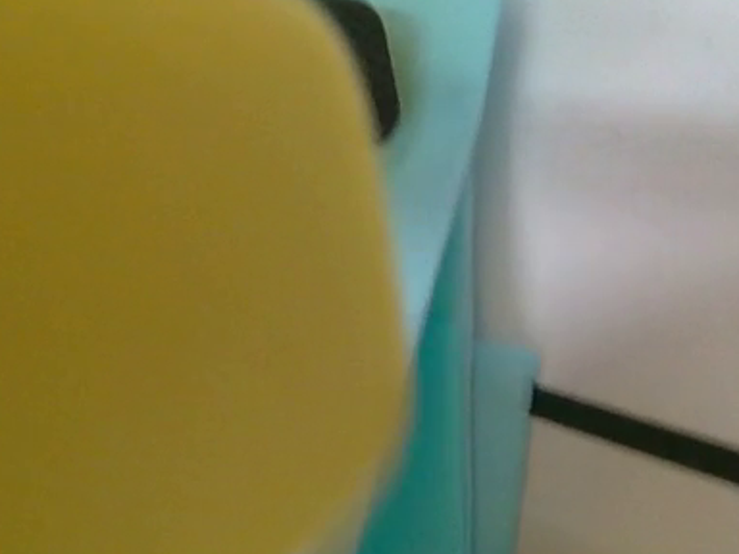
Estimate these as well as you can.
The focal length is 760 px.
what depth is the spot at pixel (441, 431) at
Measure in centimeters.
9.4
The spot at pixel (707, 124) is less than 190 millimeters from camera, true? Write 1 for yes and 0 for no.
1
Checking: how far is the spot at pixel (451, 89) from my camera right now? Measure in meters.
0.094
